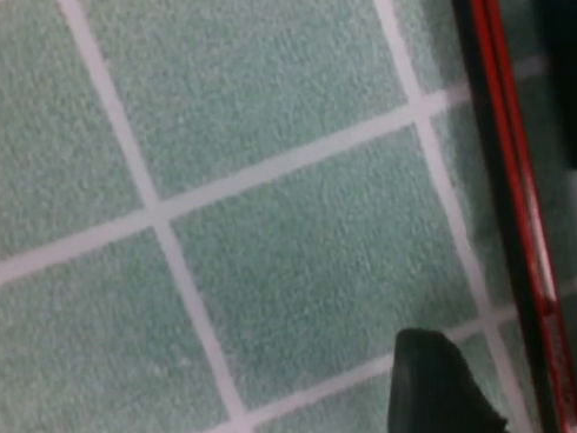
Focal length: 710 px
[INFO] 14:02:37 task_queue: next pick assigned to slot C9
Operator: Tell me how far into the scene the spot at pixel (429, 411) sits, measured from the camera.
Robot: around 0.086 meters
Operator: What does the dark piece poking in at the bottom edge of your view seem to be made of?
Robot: Dark plastic or rubber, by its look
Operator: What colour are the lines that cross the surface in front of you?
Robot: The lines are a pale, whitish colour.
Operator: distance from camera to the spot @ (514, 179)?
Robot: around 0.118 meters
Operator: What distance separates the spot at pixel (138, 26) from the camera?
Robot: around 0.105 meters
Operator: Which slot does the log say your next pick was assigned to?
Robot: The next pick was assigned to slot C9.
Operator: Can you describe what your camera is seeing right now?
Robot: I see a close-up of a speckled green surface divided into a grid by pale lines. A long black and red strip runs down the right side, with a blurry dark shape beside it. Another dark piece, possibly part of my gripper, pokes in at the bottom.
